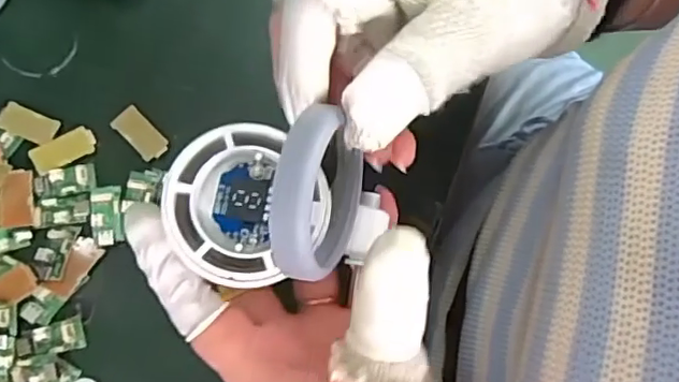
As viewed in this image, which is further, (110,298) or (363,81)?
(110,298)

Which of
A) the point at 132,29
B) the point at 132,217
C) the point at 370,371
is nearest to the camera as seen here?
the point at 370,371

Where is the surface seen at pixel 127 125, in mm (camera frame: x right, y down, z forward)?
(-117, -37, 335)

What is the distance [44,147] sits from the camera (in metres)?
0.33

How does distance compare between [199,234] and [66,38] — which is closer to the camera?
[199,234]

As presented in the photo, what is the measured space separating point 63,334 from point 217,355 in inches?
4.90

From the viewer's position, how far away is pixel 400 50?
193 millimetres

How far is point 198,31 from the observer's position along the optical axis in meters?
0.35

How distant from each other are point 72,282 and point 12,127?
3.73 inches

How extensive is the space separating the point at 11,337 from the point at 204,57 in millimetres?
176

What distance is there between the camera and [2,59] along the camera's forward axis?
34.7 cm

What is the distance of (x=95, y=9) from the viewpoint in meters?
0.35

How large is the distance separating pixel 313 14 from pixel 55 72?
214mm

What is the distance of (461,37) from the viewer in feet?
0.64

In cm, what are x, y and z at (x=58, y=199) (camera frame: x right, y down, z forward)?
(-14.9, 0.4, 32.7)

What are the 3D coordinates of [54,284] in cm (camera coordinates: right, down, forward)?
(-14.2, 4.6, 30.9)

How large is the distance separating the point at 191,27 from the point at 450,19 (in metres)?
0.20

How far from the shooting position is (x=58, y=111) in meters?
0.34

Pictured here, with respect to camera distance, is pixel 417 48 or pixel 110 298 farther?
pixel 110 298

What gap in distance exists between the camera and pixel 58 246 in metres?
0.32

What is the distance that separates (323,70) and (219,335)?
10.5 cm

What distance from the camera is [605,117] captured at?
0.744 ft

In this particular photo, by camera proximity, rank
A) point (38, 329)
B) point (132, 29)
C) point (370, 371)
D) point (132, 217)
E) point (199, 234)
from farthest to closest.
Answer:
1. point (132, 29)
2. point (38, 329)
3. point (132, 217)
4. point (199, 234)
5. point (370, 371)
